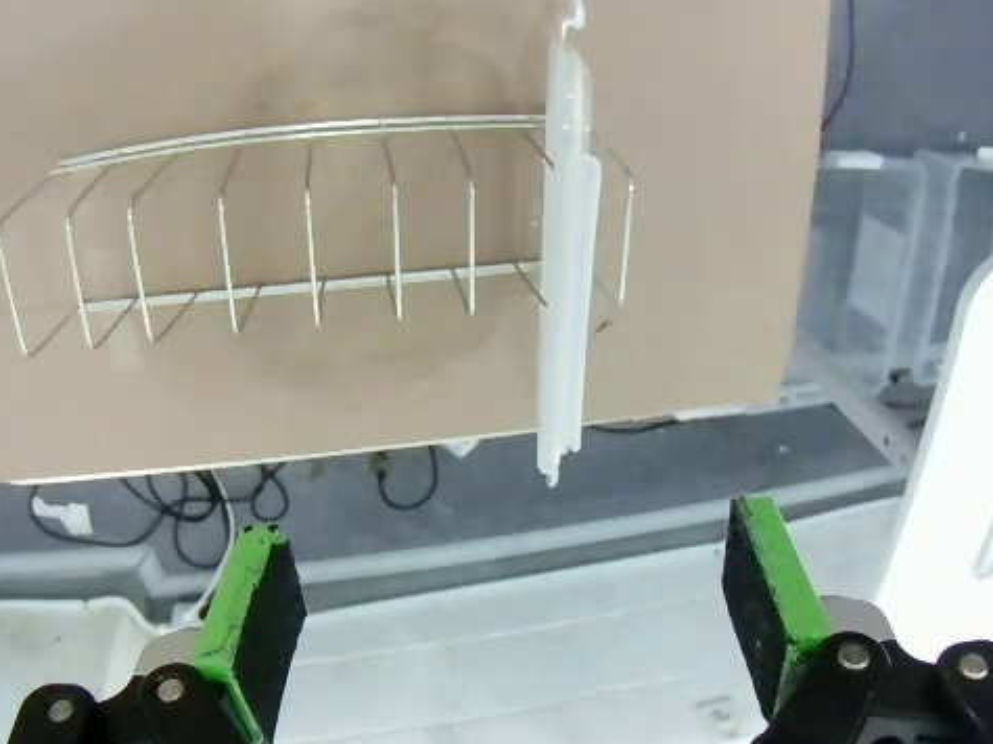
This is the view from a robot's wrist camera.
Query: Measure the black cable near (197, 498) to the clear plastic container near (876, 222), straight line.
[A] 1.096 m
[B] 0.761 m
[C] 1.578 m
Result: C
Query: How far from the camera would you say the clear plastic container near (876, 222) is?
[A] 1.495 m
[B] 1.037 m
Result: A
